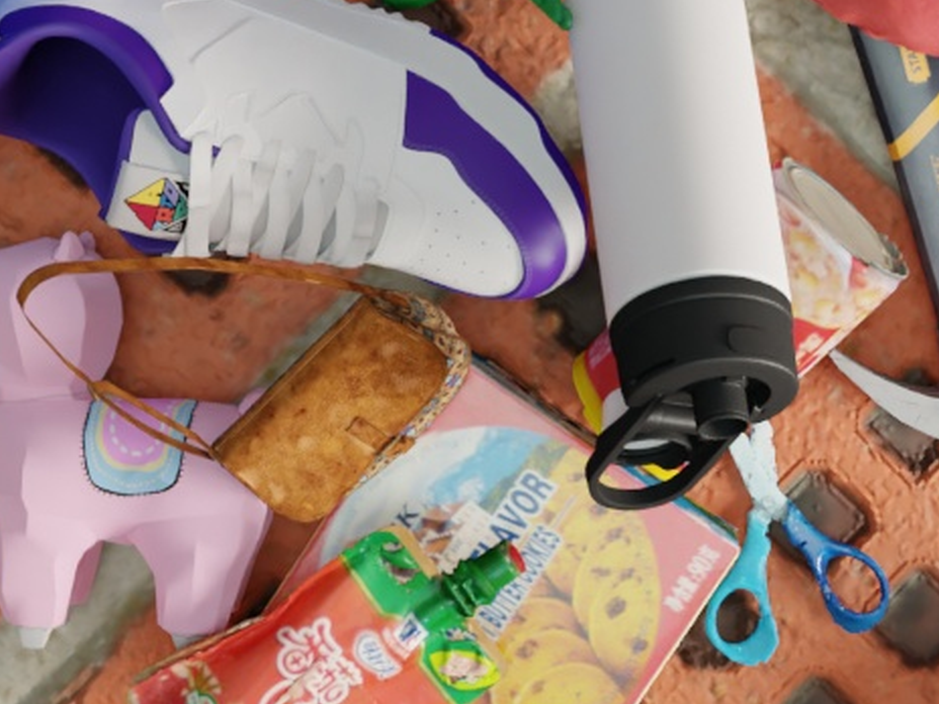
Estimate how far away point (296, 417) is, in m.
0.615
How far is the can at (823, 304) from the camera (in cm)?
71.9
